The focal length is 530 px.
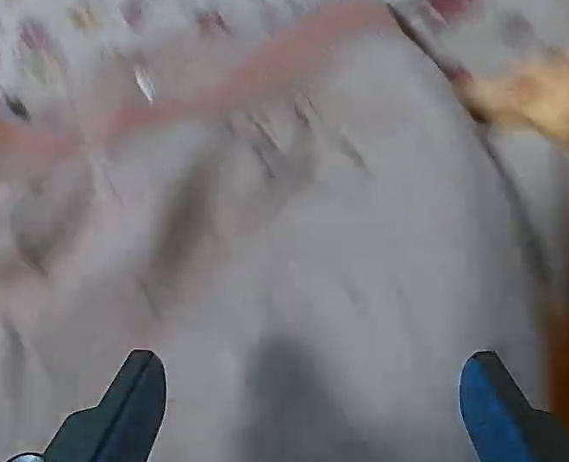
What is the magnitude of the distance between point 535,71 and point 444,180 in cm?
13.7

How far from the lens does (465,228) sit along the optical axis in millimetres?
168

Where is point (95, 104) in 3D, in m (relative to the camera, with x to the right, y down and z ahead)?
(-0.133, -0.088, 0.350)

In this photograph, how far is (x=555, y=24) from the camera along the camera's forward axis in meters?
0.259

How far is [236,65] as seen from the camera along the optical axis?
0.304 m

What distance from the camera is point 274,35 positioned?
11.98 inches

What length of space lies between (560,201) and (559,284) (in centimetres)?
3.2

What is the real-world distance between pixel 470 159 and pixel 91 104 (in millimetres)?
273

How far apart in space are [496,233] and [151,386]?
0.385ft

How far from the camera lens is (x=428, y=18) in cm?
27.9

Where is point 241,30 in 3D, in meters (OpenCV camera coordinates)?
(-0.027, -0.124, 0.314)

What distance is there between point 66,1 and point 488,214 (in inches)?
13.17

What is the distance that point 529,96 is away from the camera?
249 millimetres

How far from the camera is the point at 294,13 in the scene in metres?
0.299

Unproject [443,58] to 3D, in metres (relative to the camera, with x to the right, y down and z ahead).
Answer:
(0.093, -0.101, 0.291)

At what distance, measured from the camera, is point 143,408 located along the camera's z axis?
0.105m

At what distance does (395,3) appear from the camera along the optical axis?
0.918 feet
